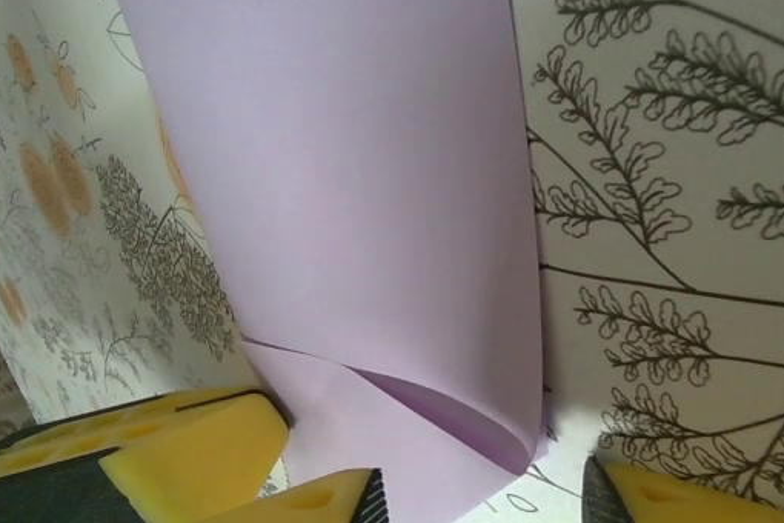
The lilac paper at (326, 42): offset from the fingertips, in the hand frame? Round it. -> Left 3 cm, up 6 cm and forward 3 cm
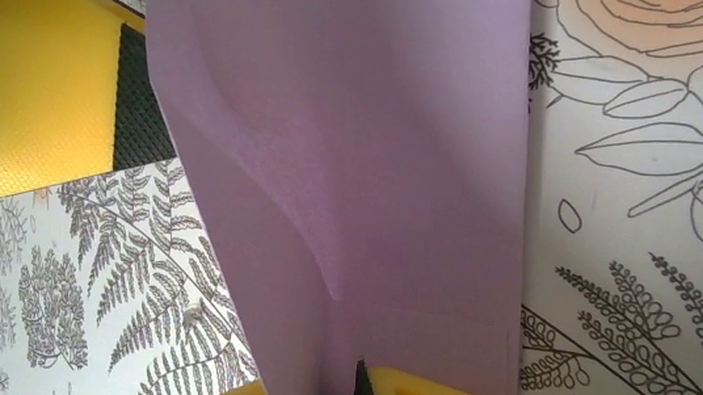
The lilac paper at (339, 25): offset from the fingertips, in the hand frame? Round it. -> Right 0 cm, up 6 cm and forward 4 cm
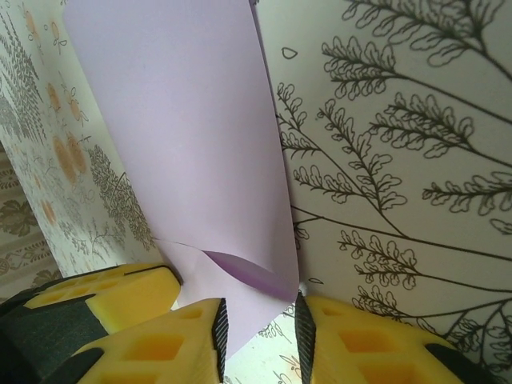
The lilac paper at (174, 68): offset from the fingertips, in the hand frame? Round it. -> Left 3 cm, up 7 cm and forward 4 cm
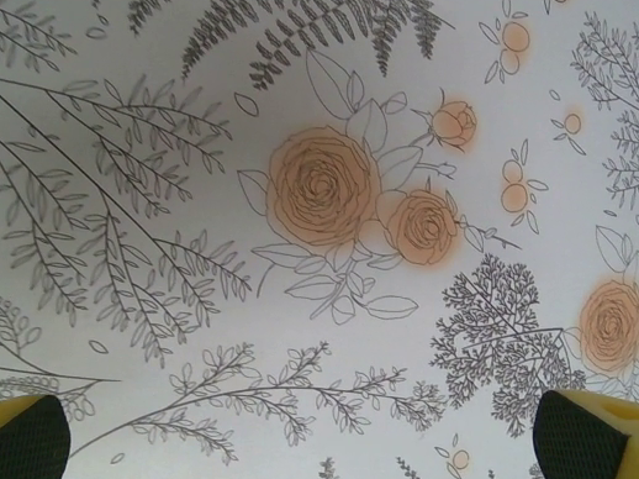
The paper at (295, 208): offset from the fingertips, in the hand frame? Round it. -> Left 0 cm, up 1 cm and forward 8 cm
